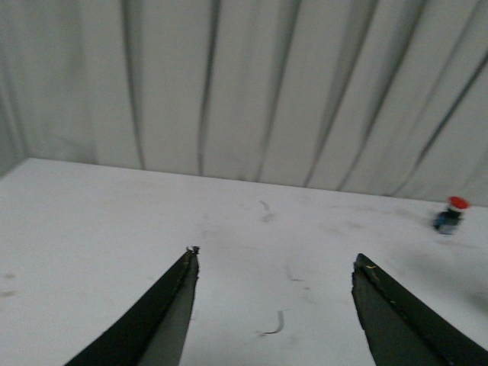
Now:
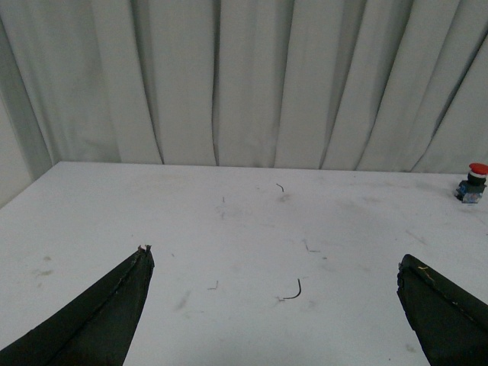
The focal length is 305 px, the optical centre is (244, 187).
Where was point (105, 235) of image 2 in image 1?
[77, 250]
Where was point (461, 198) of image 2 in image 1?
[437, 228]
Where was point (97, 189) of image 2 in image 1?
[70, 194]
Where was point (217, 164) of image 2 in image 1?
[201, 174]
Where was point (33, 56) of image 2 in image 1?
[5, 43]
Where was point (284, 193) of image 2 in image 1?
[268, 212]
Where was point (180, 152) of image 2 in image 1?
[162, 158]
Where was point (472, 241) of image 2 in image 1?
[447, 275]
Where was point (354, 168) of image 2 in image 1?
[338, 189]
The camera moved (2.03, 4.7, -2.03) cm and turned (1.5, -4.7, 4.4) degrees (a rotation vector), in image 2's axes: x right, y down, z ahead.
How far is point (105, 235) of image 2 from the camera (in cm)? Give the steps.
In image 1: (77, 250)
Lens distortion: small
Corrected for the turn = (77, 250) rotated by (-1.5, 4.7, -4.4) degrees = (113, 267)
Shift in y = 267 - 235 = 32 px
Pixels from centre = 267 - 187 = 80 px
Depth = (focal length * move down - pixels from centre * move ahead) / shift = (305 * 4.7 - 80 * (-2.03)) / 32 = (1433.5 - (-162.4)) / 32 = 1595.9 / 32 = 49.9 cm
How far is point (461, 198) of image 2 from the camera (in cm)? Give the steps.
In image 1: (437, 228)
Lens distortion: small
Corrected for the turn = (437, 228) rotated by (-1.5, 4.7, -4.4) degrees = (478, 222)
Shift in y = 222 - 198 = 24 px
Pixels from centre = 222 - 187 = 35 px
Depth = (focal length * move down - pixels from centre * move ahead) / shift = (305 * 4.7 - 35 * (-2.03)) / 24 = (1433.5 - (-71.05)) / 24 = 1504.55 / 24 = 62.7 cm
